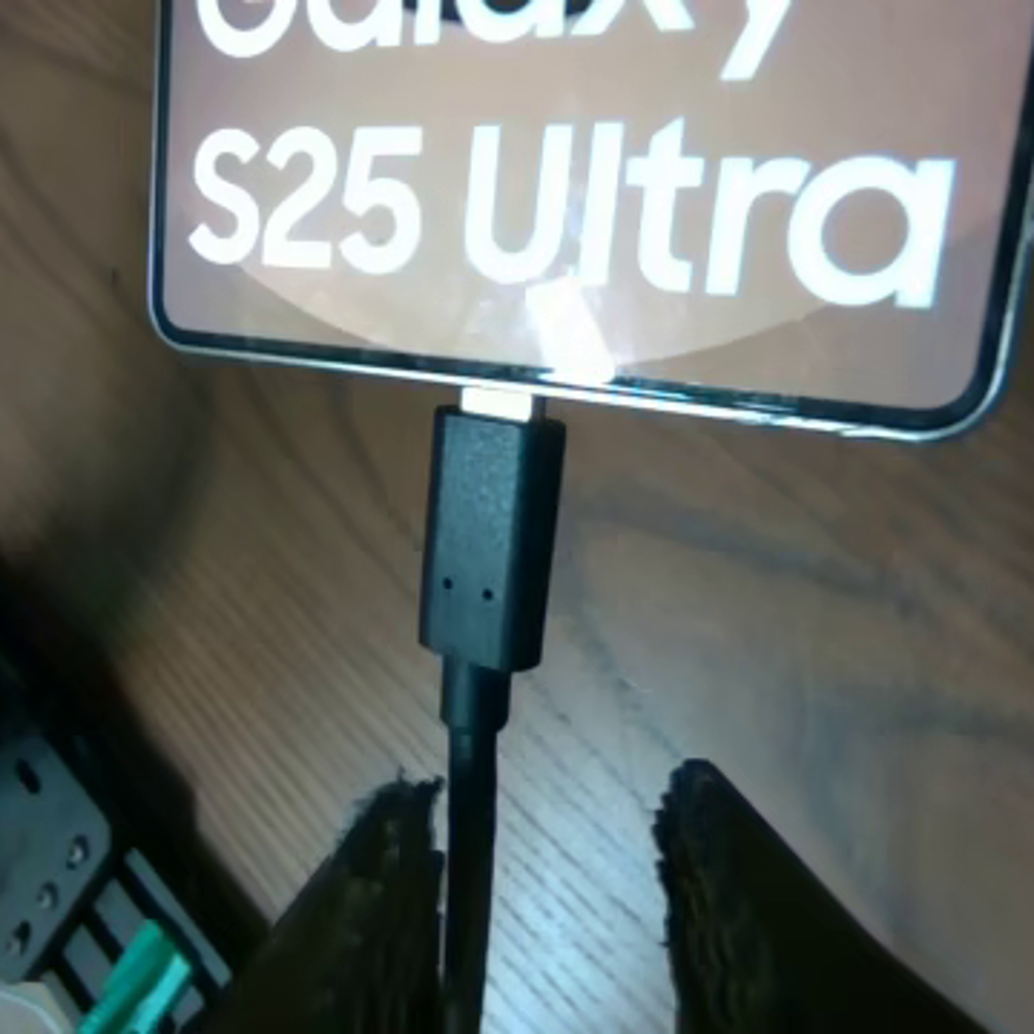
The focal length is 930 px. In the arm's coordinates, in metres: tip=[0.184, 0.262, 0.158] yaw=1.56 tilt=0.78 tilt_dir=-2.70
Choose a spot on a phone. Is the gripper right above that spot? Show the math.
Phone: pixel (584, 173)
Going straight down, the gripper lands at: (769, 795)
Gap right in the picture ~ 0.017 m, after correcting for the viewing angle (in raw pixels, the point is left of the landing spot)
Gap up in the picture ~ 0.059 m
Picture right, in the arm's axes = (cos(yaw), sin(yaw)) = (cos(1.56), sin(1.56)) = (0.011, 1.000)
Picture up, in the arm's axes = (-sin(yaw), cos(yaw)) = (-1.000, 0.011)
Move = gap right * picture right + gap up * picture up = 0.017 * (0.011, 1.000) + 0.059 * (-1.000, 0.011) = (-0.059, 0.018) m
Target = tip + move = (0.184, 0.262) + (-0.059, 0.018) = (0.125, 0.280) m
Distance to move = sqrt((-0.059)**2 + 0.018**2) = 0.062 m
Lined up (within 0.02 m)? 0.062 >= 0.02, so no
